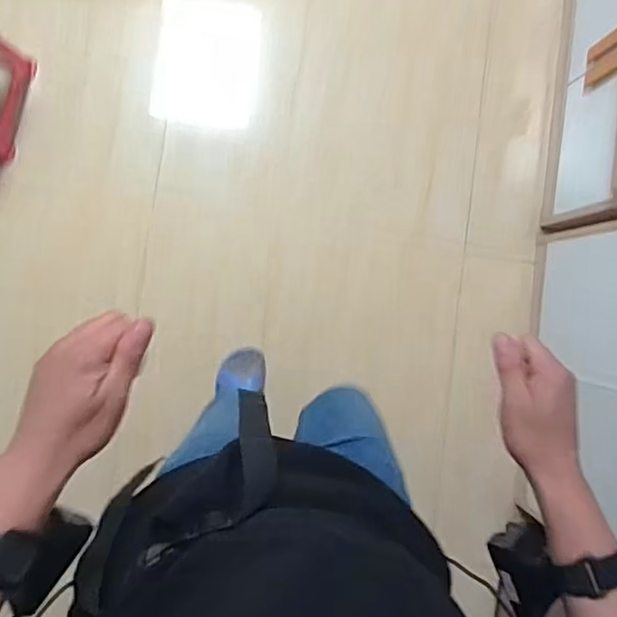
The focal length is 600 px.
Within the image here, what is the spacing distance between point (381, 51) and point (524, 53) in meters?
0.43

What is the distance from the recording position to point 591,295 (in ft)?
3.97

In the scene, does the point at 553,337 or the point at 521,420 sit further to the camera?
the point at 553,337

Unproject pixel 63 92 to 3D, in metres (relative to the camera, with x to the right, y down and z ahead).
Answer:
(-0.579, -0.524, 1.438)

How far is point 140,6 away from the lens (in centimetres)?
145.1

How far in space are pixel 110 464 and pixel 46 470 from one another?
101.6 centimetres

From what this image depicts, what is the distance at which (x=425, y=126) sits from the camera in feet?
4.87

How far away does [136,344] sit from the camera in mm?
458

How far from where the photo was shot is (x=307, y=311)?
148.1 cm

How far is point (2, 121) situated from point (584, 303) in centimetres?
135.7

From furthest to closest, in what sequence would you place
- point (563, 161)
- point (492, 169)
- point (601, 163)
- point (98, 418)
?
point (492, 169) → point (563, 161) → point (601, 163) → point (98, 418)

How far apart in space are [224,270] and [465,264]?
2.071 ft

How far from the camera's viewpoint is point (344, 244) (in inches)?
57.95

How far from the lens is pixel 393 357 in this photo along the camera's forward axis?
150.6 cm

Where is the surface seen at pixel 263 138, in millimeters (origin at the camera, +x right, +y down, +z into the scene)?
(-104, -423, 1446)

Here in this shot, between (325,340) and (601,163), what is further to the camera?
(325,340)

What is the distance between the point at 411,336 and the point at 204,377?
0.52m

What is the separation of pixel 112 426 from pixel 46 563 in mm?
110

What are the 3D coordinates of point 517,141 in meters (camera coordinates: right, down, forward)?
(0.583, -0.468, 1.576)

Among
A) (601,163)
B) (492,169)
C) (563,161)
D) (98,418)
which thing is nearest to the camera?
(98,418)

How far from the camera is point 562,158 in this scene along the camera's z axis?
1.44 m

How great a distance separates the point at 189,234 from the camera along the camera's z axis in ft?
4.72

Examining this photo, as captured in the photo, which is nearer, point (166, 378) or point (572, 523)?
point (572, 523)
